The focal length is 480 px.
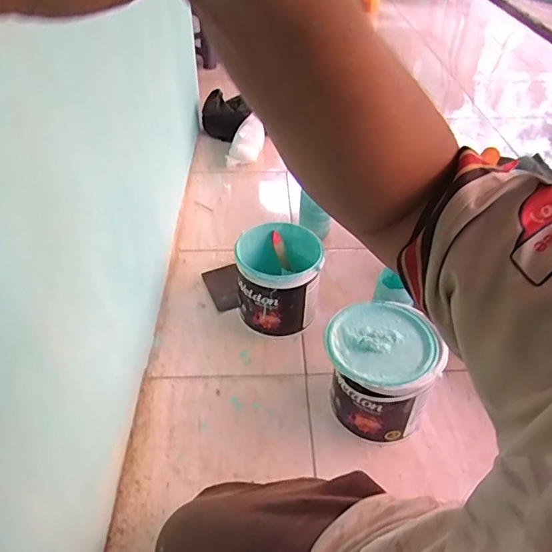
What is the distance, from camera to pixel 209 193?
131.8 cm

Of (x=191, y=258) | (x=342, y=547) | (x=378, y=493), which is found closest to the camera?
(x=342, y=547)

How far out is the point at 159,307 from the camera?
1048mm

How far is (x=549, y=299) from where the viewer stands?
212 millimetres

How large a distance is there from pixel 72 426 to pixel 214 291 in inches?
20.08

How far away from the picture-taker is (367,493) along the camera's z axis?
1.745ft

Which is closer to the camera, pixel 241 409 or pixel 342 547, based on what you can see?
pixel 342 547

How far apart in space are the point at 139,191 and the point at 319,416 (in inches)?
20.14

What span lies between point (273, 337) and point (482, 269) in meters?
0.761

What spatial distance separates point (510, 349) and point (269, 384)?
2.313 ft

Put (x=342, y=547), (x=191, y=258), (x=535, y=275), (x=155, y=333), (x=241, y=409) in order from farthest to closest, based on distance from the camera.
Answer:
1. (x=191, y=258)
2. (x=155, y=333)
3. (x=241, y=409)
4. (x=342, y=547)
5. (x=535, y=275)

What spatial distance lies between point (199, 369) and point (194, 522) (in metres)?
0.361

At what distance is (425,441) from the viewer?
838 millimetres

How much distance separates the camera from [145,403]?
0.871m

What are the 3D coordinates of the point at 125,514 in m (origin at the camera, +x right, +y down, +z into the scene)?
(-0.229, 0.362, 0.735)

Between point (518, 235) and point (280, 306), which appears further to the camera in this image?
point (280, 306)

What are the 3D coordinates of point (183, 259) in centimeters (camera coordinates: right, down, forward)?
(-22.3, -3.9, 117.1)

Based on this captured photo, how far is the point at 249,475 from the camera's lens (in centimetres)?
77.9

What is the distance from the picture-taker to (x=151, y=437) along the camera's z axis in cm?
82.7

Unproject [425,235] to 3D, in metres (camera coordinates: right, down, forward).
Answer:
(0.078, -0.021, 0.254)

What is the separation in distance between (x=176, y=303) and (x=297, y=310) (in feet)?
0.944

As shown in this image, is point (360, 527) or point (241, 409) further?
point (241, 409)

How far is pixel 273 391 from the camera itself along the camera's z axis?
35.26 inches
